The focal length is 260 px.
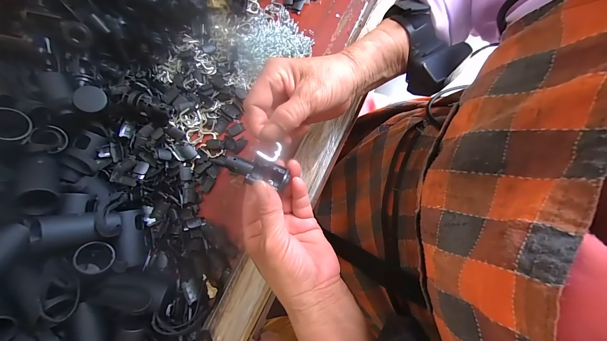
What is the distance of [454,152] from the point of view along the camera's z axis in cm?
16.3

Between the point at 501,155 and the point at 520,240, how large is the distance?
1.86 inches

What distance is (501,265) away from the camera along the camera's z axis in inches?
4.70

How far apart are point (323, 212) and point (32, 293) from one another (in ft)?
1.016

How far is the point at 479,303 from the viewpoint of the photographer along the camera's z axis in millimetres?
126

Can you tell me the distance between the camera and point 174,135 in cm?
31.8

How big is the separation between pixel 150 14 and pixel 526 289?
0.465m

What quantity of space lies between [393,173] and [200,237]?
0.232 m

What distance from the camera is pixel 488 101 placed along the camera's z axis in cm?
15.5

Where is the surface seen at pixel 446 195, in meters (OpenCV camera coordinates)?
(0.090, 0.016, 0.165)

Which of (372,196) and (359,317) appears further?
(372,196)

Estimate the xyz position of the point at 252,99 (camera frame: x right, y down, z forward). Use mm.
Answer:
(-40, -55, 204)

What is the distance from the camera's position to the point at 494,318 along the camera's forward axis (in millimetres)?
119

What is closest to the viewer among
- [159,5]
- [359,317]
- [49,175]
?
[359,317]

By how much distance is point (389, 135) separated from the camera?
0.336 metres

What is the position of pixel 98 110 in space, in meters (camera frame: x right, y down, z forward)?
(-0.230, -0.067, 0.294)

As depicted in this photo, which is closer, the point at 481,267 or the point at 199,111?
the point at 481,267

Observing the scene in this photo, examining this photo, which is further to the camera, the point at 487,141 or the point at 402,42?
the point at 402,42

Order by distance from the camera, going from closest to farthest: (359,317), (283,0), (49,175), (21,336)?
(359,317), (21,336), (49,175), (283,0)

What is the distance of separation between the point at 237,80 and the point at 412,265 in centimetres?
30.5

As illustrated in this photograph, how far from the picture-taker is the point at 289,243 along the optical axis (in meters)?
0.197

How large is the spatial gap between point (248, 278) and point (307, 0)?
0.381 metres

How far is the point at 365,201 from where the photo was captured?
0.321 meters
